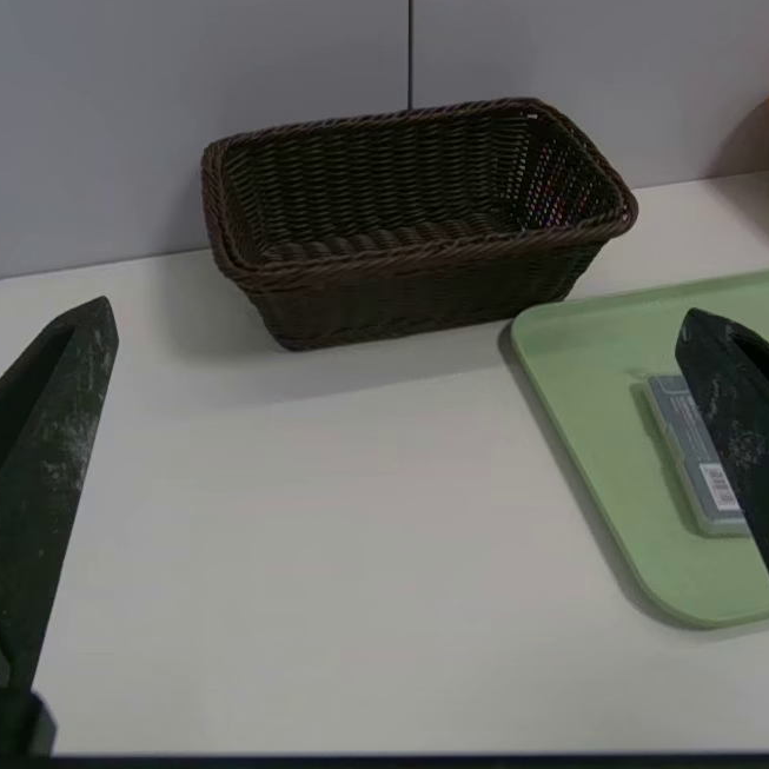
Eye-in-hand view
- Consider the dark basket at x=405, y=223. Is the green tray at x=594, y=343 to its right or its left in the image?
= right
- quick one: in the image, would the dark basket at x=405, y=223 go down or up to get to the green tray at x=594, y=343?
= down
